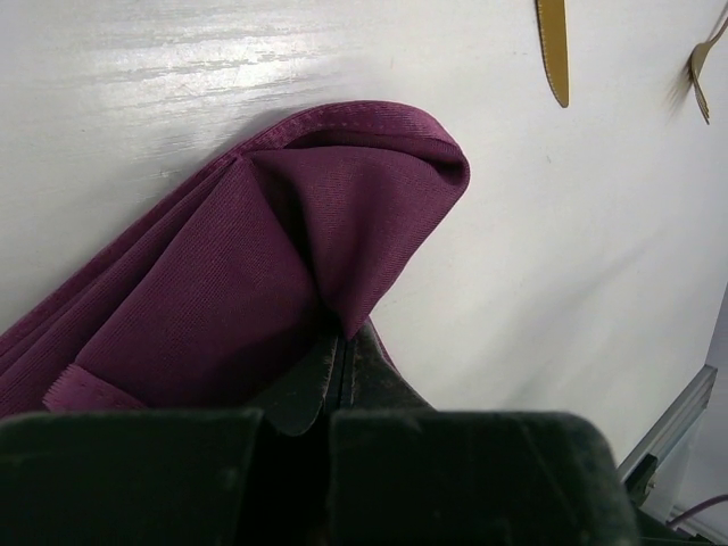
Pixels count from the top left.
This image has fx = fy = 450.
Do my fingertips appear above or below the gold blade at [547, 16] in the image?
Below.
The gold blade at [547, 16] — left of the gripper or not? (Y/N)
N.
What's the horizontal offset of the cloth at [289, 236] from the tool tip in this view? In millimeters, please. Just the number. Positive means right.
-16
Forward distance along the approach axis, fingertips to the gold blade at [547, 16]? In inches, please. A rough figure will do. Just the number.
4
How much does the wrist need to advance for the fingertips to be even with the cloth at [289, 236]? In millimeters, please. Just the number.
8
